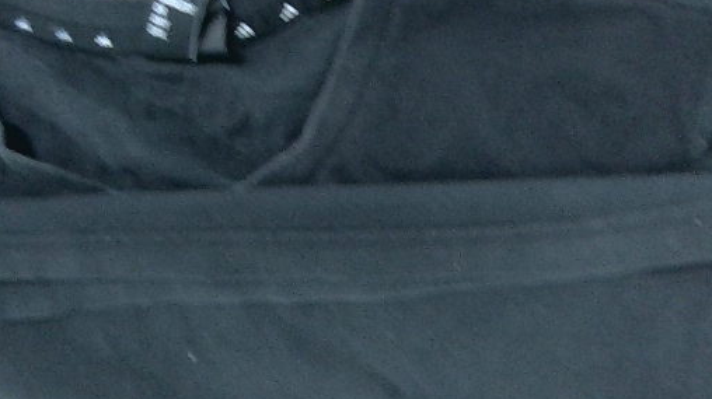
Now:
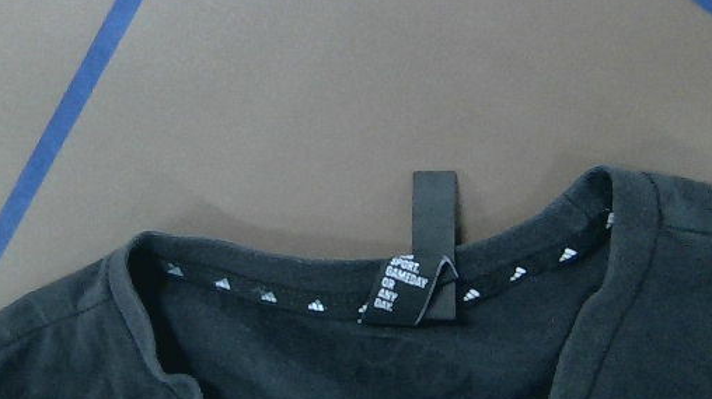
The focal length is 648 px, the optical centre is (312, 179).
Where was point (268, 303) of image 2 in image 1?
[64, 42]
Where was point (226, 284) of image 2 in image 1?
[27, 25]
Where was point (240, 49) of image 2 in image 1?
out of view
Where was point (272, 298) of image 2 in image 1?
[67, 37]
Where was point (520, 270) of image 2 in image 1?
[288, 6]
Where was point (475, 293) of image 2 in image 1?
[247, 28]
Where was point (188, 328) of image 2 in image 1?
out of view
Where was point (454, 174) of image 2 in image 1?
out of view
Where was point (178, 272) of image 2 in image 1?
out of view
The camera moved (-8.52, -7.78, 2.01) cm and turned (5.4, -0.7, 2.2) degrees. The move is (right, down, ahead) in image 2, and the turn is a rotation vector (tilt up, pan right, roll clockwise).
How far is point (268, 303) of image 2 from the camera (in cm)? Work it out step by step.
Same point in image 1: (64, 42)
Lens distortion: small
Corrected for the turn = (64, 42) rotated by (-5.4, 0.7, -2.2) degrees = (73, 114)
Shift in x = 73 - 268 = -195 px
Pixels from centre = 73 - 312 = -239 px
Depth = (focal length * move right - pixels from centre * move ahead) / shift = (648 * (-8.52) - (-239) * 2.01) / (-195) = (-5520.96 - (-480.39)) / (-195) = -5040.57 / (-195) = 25.8 cm
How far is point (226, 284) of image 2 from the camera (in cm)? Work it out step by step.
Same point in image 1: (27, 25)
Lens distortion: small
Corrected for the turn = (27, 25) rotated by (-5.4, 0.7, -2.2) degrees = (37, 99)
Shift in x = 37 - 226 = -189 px
Pixels from centre = 37 - 312 = -275 px
Depth = (focal length * move right - pixels from centre * move ahead) / shift = (648 * (-8.52) - (-275) * 2.01) / (-189) = (-5520.96 - (-552.75)) / (-189) = -4968.21 / (-189) = 26.3 cm
